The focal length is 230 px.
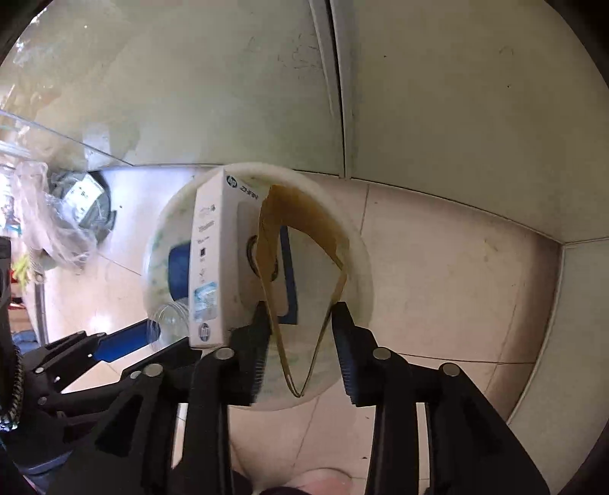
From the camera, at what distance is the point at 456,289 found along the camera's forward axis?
0.755 feet

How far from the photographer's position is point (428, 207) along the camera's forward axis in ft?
0.766

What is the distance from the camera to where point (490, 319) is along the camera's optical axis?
0.719 feet

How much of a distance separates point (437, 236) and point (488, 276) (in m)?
0.095

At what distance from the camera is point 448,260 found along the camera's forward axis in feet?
0.761

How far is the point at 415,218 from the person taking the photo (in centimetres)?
23.7

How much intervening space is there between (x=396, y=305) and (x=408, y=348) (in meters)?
0.057

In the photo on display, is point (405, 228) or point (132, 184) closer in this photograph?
point (405, 228)

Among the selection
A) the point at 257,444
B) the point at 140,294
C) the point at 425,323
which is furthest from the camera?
the point at 140,294

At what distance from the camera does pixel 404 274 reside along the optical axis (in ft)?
0.792

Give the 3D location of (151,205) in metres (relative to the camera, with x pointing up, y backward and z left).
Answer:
(0.081, -0.346, 0.255)

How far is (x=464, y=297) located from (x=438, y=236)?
3.33 inches

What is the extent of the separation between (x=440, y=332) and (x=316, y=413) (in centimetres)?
20.3

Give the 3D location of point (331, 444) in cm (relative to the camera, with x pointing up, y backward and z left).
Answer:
(-29.8, -27.0, -5.2)

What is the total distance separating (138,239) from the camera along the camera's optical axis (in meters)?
0.354

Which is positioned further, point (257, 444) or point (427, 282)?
point (257, 444)

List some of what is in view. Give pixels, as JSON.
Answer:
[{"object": "clear glass sheet", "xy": [65, 141]}]

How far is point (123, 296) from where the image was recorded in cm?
36.2
